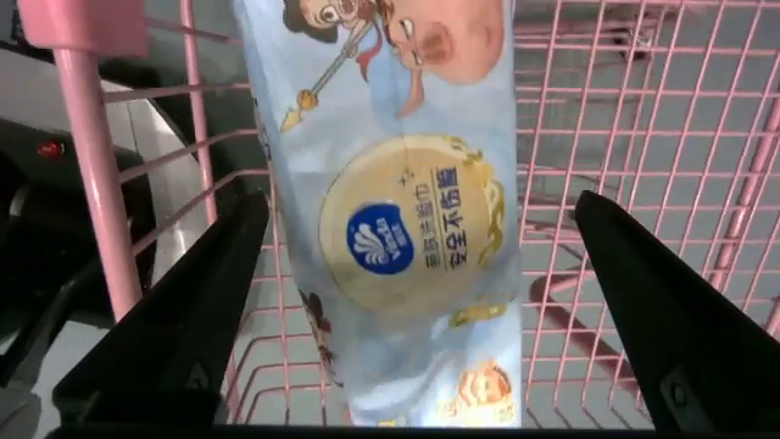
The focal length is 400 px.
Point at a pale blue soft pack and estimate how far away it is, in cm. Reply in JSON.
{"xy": [383, 73], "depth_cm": 11.2}
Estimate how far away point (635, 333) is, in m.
0.10
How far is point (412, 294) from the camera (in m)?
0.13
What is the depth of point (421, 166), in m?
0.12
